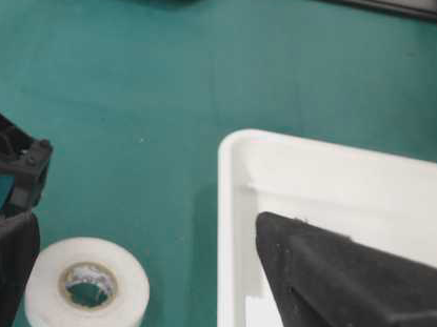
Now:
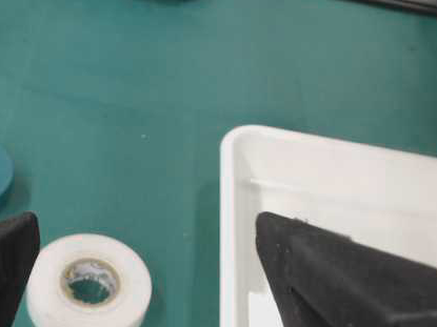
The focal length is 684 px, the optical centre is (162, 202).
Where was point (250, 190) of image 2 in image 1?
[248, 194]
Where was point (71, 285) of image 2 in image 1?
[69, 288]
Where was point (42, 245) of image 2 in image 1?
[42, 246]
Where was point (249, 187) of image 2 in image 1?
[247, 191]
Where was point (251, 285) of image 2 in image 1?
[248, 289]
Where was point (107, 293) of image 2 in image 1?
[105, 297]
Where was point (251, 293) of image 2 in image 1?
[248, 297]
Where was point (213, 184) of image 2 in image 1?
[211, 188]
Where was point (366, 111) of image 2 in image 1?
[364, 116]
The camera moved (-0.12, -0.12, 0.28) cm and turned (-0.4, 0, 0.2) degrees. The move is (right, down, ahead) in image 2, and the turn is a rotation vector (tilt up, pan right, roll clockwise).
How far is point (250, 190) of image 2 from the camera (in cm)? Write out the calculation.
In image 1: (248, 194)
Lens distortion: small
With the camera's turn undone = (248, 194) rotated by (0.4, 0, -0.2) degrees = (248, 189)
Parallax in x = 248 - 250 = -2 px, too small to triangulate
Estimated depth ≈ 51.6 cm
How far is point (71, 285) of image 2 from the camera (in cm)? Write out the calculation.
In image 1: (69, 288)
Lens distortion: small
With the camera's turn undone = (69, 288) rotated by (0.4, 0, -0.2) degrees = (69, 283)
Parallax in x = 69 - 71 = -2 px, too small to triangulate
Estimated depth ≈ 41.9 cm
